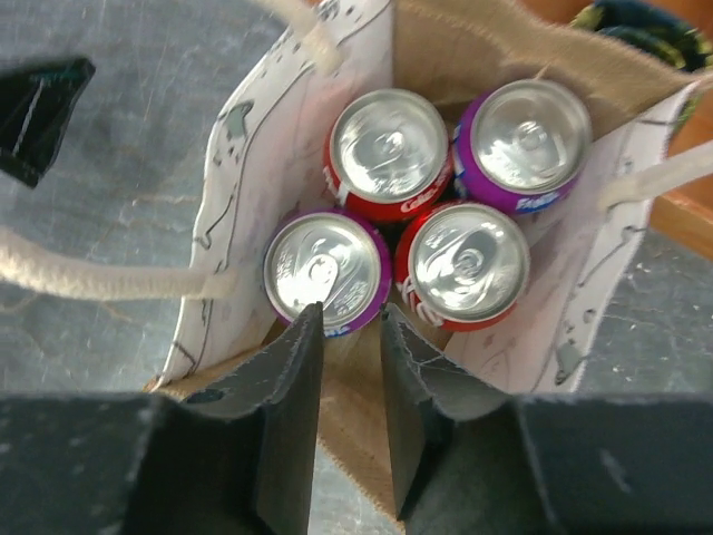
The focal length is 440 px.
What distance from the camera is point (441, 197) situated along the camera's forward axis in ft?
0.731

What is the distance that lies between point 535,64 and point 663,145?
60 mm

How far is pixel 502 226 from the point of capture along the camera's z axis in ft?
0.654

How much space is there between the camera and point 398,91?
8.00 inches

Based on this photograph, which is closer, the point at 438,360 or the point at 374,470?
the point at 438,360

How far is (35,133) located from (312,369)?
0.806ft

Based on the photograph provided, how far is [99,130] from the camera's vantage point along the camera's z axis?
0.333m

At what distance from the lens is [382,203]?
20.2cm

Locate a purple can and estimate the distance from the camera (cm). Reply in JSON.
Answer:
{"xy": [326, 271], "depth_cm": 20.0}

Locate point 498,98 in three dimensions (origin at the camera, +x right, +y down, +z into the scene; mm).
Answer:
(66, -79, 200)

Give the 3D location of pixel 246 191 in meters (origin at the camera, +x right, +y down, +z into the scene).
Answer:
(-0.048, -0.034, 0.192)

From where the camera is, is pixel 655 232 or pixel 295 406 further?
pixel 655 232

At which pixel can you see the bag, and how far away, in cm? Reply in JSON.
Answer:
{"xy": [279, 134], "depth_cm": 19.2}

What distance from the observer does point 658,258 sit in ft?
0.994

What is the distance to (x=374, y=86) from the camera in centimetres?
22.5

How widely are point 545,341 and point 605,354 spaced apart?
148mm

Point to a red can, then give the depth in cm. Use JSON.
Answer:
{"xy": [390, 151], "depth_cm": 20.2}

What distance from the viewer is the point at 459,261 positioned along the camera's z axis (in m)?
0.198

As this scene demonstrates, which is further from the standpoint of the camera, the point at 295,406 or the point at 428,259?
the point at 428,259

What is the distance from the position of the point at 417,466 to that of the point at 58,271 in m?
0.100
